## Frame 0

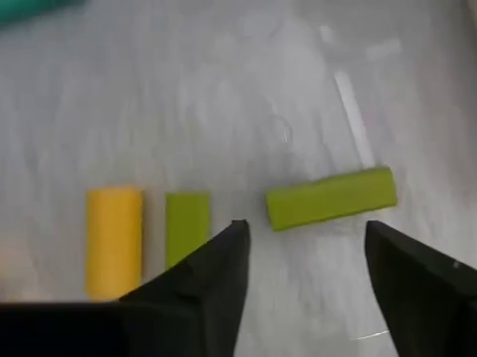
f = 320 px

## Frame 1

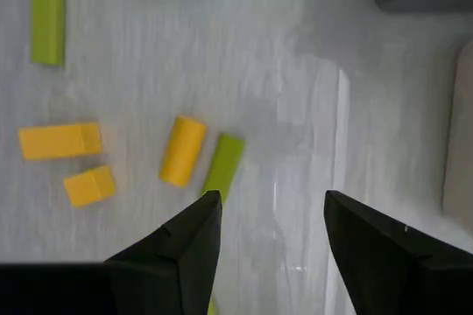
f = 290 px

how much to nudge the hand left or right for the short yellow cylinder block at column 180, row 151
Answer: left 6.5cm
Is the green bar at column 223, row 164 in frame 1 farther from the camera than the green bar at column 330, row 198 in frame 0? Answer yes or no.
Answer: yes
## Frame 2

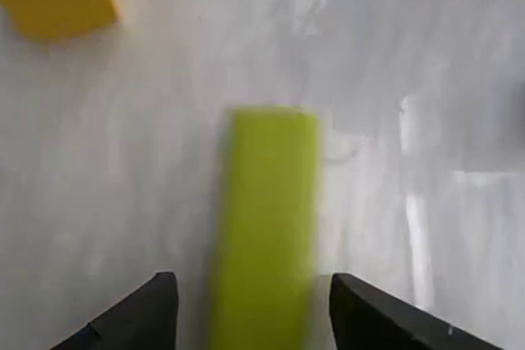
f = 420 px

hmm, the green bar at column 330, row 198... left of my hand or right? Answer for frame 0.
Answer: right
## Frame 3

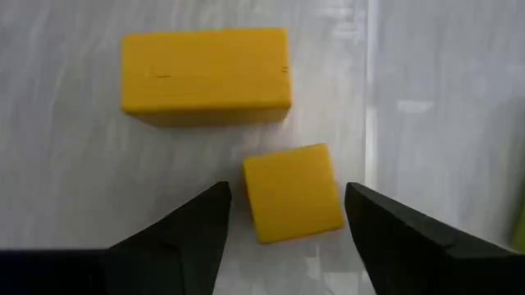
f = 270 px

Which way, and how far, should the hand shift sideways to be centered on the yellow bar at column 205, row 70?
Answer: left 2.9cm
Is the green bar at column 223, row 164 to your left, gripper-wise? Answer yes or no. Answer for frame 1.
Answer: yes
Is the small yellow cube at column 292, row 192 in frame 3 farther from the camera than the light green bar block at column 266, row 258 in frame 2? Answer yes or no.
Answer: no
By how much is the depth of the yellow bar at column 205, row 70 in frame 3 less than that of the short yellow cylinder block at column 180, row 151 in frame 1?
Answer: 16.4cm
